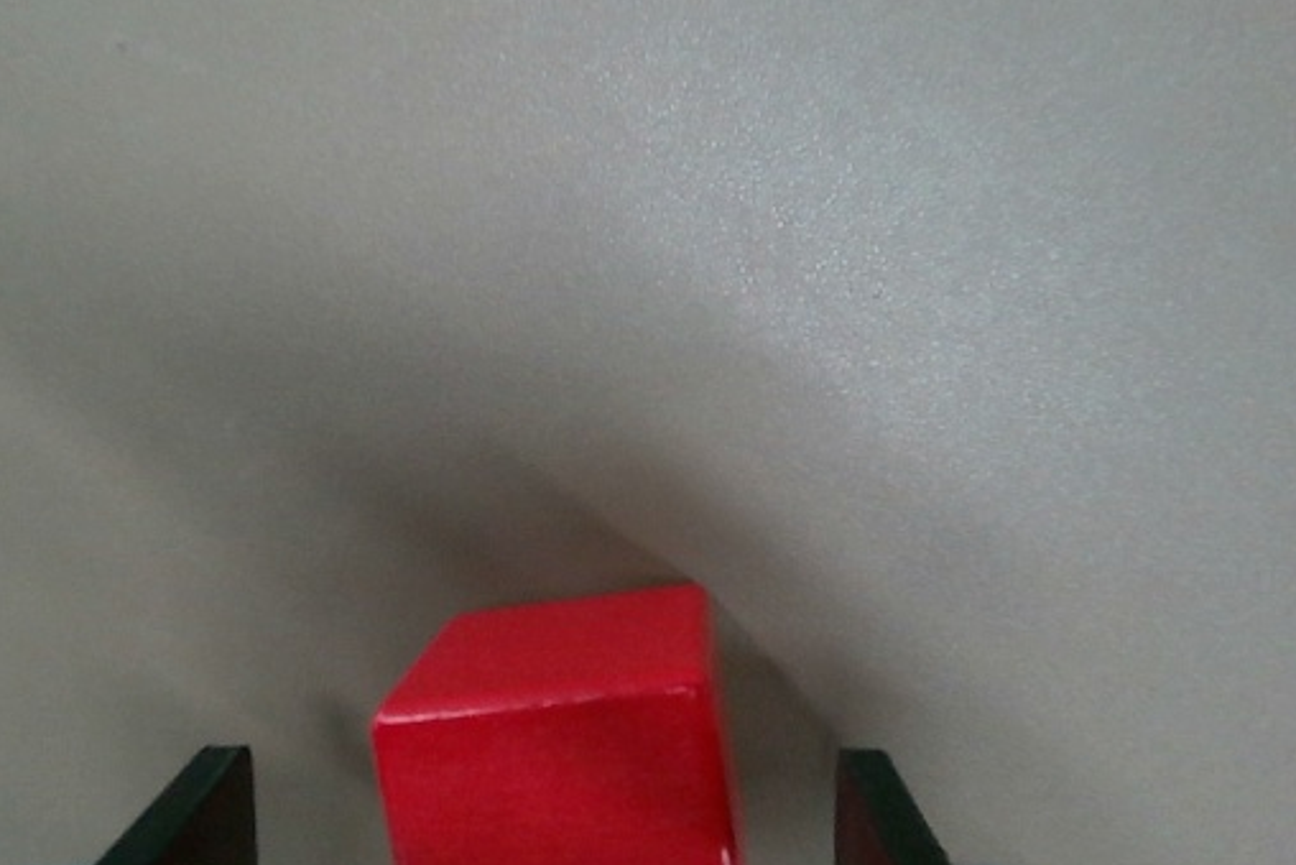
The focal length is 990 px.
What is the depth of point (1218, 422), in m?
0.171
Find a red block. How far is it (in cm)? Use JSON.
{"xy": [547, 738], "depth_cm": 13.7}
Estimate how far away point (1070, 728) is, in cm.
17.8
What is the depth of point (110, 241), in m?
0.184
